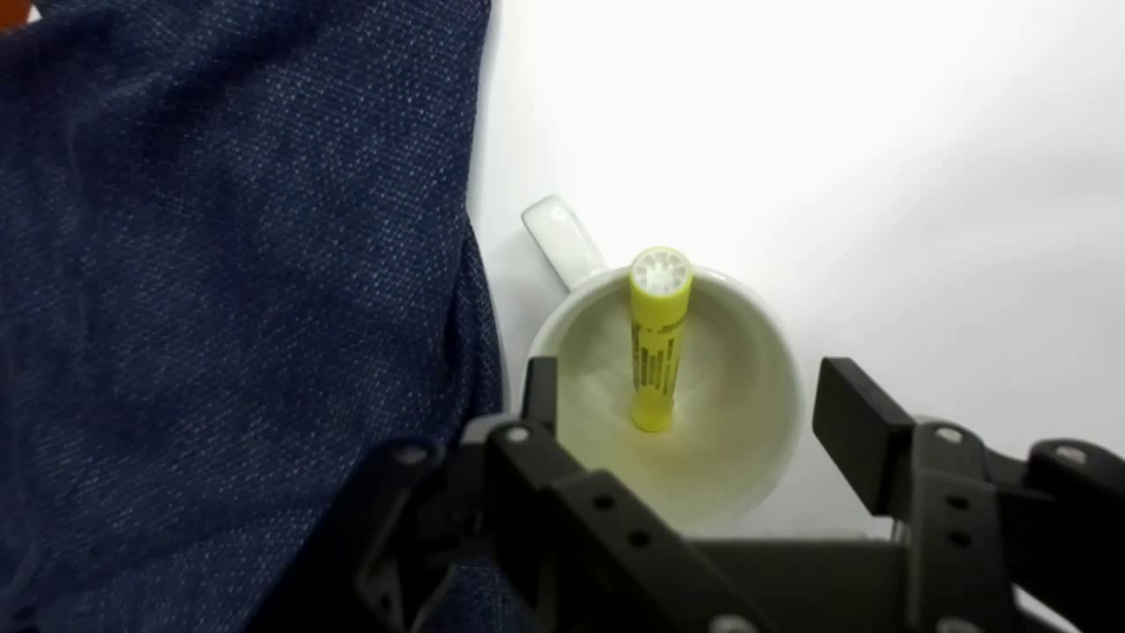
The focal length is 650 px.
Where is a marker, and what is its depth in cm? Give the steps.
Location: (657, 351)
Edges: (630, 336), (681, 342)
Size in the image = √((681 - 630)² + (342 - 336)²) = 51 px
Actual size ≈ 1.6 cm
Distance = focal length × actual size / size in the image = 650 × 1.6 / 51 = 20.4 cm
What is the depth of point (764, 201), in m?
0.279
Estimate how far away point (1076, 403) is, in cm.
28.5
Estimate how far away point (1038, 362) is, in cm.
28.3
